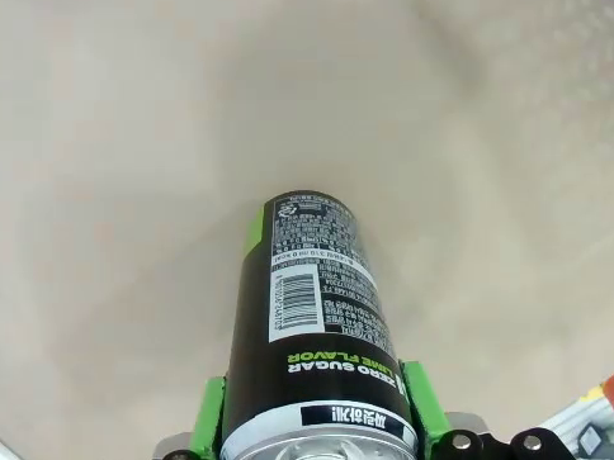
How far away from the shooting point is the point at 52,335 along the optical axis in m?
0.252

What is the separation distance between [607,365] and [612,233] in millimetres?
120

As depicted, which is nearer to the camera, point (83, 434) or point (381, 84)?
point (381, 84)

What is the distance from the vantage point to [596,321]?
0.276 meters

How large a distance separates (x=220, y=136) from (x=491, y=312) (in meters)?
0.189

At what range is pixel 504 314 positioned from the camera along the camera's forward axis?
267 millimetres

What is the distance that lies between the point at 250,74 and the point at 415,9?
0.083 m

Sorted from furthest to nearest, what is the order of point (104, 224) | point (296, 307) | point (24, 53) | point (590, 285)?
1. point (590, 285)
2. point (104, 224)
3. point (24, 53)
4. point (296, 307)

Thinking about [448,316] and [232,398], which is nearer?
[232,398]

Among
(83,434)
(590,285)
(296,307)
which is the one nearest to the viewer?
(296,307)

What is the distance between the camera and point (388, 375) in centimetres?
12.1

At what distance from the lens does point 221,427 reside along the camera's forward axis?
12.0 cm

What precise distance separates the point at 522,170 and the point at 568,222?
0.165 ft

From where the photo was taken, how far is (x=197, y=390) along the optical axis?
27.4 cm

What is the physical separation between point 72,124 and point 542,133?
24.3 centimetres

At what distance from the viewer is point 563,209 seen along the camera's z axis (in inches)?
9.49

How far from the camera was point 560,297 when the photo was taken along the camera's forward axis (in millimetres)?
265

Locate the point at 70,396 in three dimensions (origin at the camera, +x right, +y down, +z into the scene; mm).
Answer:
(-164, 112, 272)

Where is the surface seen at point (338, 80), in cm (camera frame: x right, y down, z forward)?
(1.5, -7.0, 20.8)

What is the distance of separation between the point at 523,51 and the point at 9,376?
37.7 centimetres

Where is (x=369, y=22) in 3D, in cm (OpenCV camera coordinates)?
(2.9, -9.7, 19.8)

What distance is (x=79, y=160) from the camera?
0.697 ft

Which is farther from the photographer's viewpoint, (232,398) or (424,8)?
(424,8)
